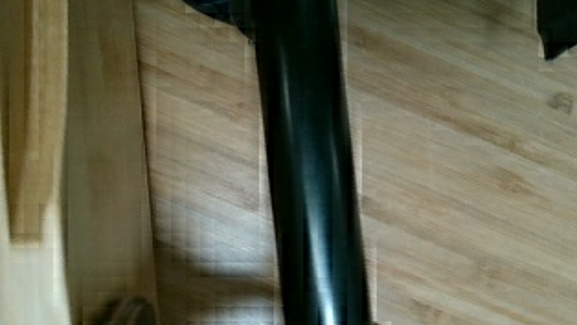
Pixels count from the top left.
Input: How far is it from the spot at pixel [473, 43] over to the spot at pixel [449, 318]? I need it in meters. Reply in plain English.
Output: A straight line from the spot at pixel [473, 43] to the spot at pixel [449, 318] would be 0.107 m long.
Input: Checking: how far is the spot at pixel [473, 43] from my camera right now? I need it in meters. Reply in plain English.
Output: The spot at pixel [473, 43] is at a depth of 0.223 m.
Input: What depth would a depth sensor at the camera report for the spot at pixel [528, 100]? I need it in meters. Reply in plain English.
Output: In this image, the depth of the spot at pixel [528, 100] is roughly 0.223 m.
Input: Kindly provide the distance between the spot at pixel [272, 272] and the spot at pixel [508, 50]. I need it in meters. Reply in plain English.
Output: In the real scene, the spot at pixel [272, 272] and the spot at pixel [508, 50] are separated by 0.126 m, point to point.
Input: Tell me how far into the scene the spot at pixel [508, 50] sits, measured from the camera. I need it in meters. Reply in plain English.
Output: The estimated depth of the spot at pixel [508, 50] from the camera is 0.224 m.
